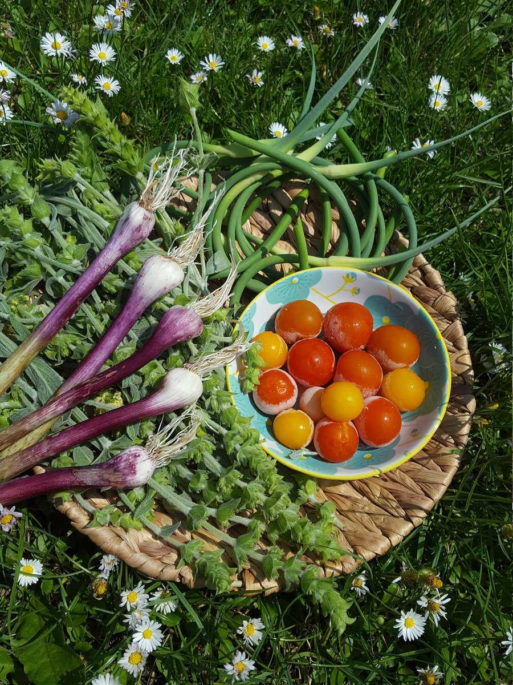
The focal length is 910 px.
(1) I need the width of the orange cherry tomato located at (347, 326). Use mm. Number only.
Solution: 34
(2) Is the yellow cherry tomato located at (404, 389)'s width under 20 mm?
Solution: no
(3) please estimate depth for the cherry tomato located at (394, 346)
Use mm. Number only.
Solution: 609
